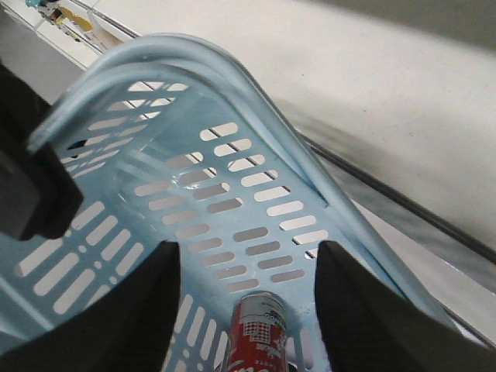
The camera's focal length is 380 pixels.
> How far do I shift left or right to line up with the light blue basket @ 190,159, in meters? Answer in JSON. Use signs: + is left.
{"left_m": 0.044}
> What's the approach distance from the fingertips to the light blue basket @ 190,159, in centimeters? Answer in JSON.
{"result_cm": 17.7}
